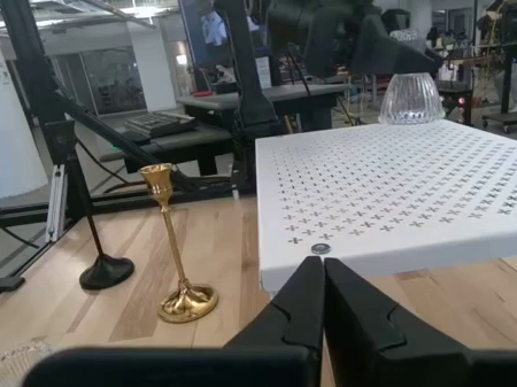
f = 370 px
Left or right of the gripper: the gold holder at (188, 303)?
left
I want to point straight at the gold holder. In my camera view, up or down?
down
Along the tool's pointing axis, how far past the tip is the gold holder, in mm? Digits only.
253
